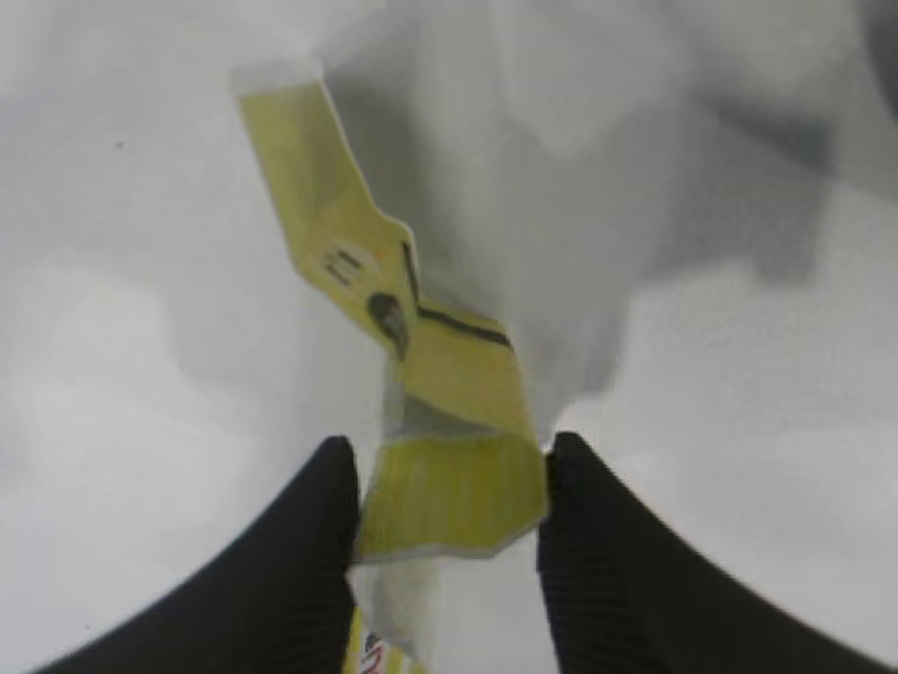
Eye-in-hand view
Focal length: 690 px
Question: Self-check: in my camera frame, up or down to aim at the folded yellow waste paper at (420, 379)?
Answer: Move up in the image.

